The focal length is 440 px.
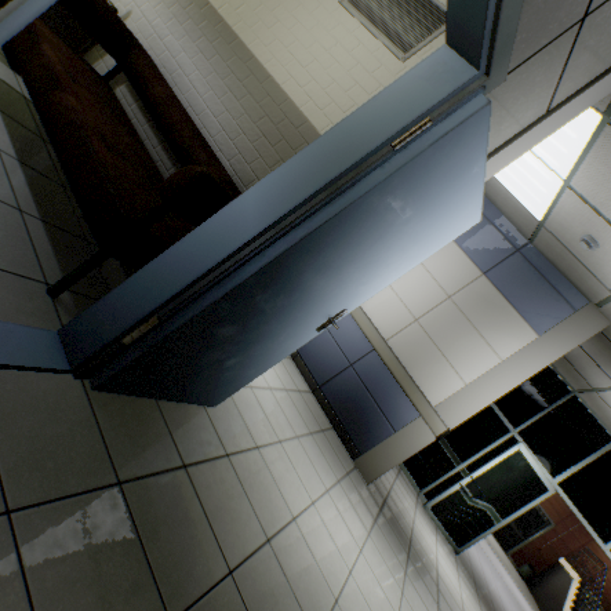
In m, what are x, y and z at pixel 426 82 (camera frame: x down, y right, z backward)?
(-0.89, 0.48, -1.69)

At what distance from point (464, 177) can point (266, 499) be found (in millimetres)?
2199

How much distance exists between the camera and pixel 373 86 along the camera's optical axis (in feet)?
9.01

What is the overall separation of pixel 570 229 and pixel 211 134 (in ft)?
11.9

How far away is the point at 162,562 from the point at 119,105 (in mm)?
3034

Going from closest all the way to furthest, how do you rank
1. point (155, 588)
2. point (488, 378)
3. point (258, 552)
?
point (155, 588)
point (258, 552)
point (488, 378)

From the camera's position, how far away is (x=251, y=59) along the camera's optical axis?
3.05 m

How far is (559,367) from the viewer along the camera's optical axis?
26.1 ft

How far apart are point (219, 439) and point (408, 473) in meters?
6.55

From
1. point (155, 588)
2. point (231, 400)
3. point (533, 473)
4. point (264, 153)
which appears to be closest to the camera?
point (155, 588)

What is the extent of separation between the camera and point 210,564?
2009 millimetres

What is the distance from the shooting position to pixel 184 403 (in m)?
2.63

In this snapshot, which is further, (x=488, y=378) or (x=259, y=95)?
(x=488, y=378)

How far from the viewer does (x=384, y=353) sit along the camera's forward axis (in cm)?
563

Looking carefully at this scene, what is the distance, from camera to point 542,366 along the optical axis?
5.17 metres

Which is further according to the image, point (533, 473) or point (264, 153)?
point (533, 473)

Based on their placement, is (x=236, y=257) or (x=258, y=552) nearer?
(x=236, y=257)

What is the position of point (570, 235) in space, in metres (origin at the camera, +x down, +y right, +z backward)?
(-0.73, 2.67, -4.52)

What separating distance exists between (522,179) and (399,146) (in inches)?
138

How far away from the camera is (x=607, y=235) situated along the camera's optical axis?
13.0 ft

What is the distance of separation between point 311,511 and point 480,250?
12.5 feet

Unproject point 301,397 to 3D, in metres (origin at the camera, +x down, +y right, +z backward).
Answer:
(1.02, -0.06, -5.15)

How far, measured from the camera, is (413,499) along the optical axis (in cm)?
757
